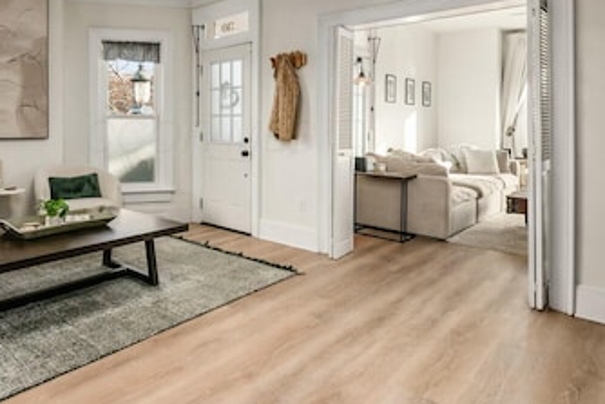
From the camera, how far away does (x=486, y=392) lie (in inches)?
99.8

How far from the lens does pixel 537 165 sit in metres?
3.37

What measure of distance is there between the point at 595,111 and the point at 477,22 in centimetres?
535

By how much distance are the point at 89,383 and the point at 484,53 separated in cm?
837

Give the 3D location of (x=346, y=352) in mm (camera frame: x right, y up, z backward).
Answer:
(191, -777, -2764)

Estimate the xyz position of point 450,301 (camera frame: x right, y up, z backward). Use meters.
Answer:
(0.94, -0.64, -3.63)

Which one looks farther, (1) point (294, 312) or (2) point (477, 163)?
(2) point (477, 163)

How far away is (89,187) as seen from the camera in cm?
439

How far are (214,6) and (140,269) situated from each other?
3.06 meters

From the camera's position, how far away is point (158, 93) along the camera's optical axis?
17.2ft

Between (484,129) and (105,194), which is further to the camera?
(484,129)

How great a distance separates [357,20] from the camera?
161 inches

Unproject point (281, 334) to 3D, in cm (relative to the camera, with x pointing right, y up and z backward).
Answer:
(-16, -74, -289)

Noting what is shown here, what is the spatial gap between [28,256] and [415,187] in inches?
159

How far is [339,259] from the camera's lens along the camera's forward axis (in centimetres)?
445

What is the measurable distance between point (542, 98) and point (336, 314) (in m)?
1.90

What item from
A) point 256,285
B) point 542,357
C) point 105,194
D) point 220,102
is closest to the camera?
point 542,357

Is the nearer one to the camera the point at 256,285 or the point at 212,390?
the point at 212,390

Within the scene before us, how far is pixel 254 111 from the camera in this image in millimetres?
4874

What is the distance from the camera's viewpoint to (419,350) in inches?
113

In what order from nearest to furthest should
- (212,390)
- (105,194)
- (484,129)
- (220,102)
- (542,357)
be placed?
(212,390) < (542,357) < (105,194) < (220,102) < (484,129)

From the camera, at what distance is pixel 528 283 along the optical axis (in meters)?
3.87

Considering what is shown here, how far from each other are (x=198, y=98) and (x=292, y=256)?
225 centimetres
